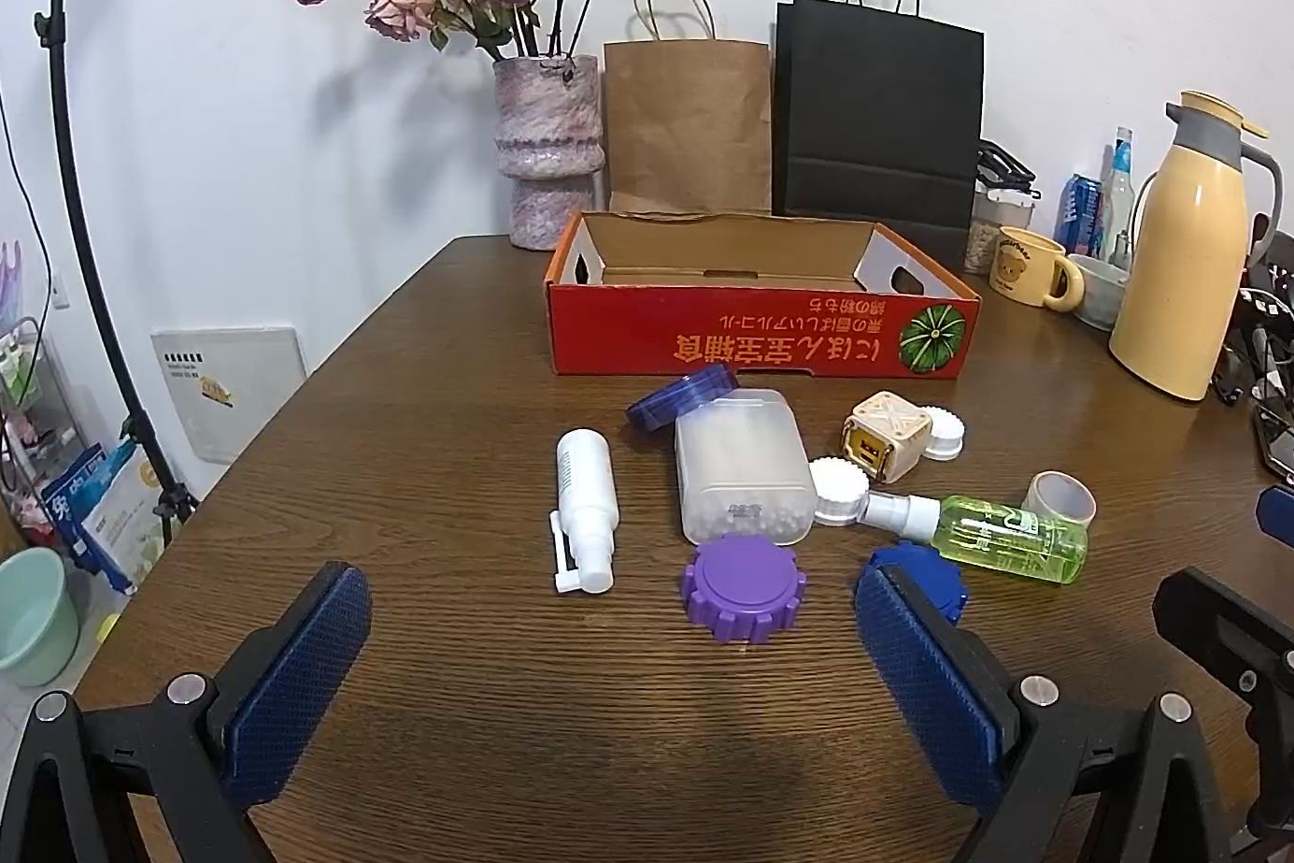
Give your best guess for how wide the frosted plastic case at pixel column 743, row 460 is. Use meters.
0.064 m
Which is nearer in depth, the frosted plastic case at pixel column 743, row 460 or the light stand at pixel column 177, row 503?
The frosted plastic case
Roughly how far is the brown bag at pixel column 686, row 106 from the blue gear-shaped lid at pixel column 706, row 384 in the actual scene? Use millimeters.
471 mm
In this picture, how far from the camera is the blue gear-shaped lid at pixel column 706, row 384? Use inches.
12.0 in
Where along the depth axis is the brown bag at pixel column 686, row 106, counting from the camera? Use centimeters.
62.4 cm
